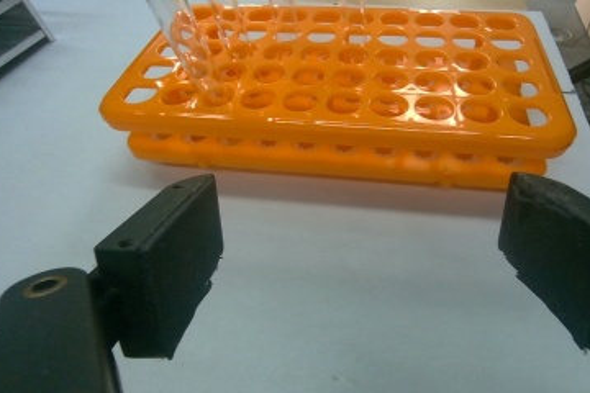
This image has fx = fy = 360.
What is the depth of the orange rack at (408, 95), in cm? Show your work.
True size ≈ 24.0 cm
Edge pixels: (113, 86), (565, 102)
Size in the image = √((565 − 113)² + (102 − 86)²) = 452 px
Distance = focal length × true size ÷ size in the image = 360 × 24.0 ÷ 452 = 19.1 cm
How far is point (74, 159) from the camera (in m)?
0.232
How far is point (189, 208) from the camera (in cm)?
8.1
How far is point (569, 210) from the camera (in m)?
0.076
